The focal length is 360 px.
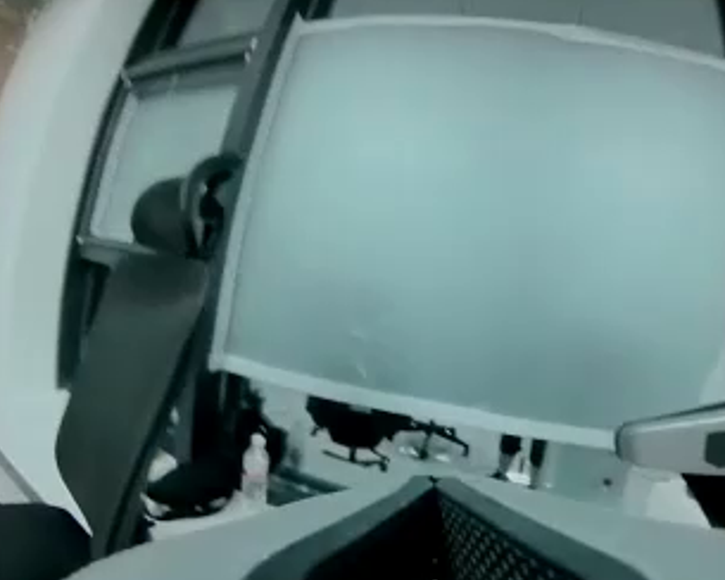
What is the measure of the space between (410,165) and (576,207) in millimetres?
495

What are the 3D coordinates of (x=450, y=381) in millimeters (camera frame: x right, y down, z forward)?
(237, 253, 944)

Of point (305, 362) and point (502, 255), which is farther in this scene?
point (305, 362)

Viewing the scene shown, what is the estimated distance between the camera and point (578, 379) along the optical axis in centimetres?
81.6

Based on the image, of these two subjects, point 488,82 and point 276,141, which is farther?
point 276,141

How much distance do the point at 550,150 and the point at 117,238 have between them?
5.428 ft

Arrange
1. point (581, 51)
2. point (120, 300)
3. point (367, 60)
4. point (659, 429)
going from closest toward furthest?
1. point (659, 429)
2. point (120, 300)
3. point (581, 51)
4. point (367, 60)

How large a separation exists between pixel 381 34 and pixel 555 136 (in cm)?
70.2

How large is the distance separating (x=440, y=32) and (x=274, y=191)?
0.768 metres

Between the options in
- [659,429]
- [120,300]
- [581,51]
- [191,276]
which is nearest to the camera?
[659,429]

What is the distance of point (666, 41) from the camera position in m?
0.799

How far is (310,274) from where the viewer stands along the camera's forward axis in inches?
44.31

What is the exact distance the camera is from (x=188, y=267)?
1.529 feet

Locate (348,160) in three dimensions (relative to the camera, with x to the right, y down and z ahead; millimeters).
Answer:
(-52, -407, 1108)

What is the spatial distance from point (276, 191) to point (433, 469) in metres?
1.026

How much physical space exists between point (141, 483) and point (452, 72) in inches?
48.44

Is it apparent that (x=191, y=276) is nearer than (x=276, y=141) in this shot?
Yes

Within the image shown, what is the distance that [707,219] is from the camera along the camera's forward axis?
27.84 inches

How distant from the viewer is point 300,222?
1.153 meters

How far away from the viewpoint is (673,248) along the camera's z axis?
29.22 inches

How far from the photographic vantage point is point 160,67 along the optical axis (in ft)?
4.518

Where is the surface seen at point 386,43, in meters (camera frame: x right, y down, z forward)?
(0.053, -0.841, 1.098)

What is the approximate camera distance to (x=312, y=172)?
1.152 metres
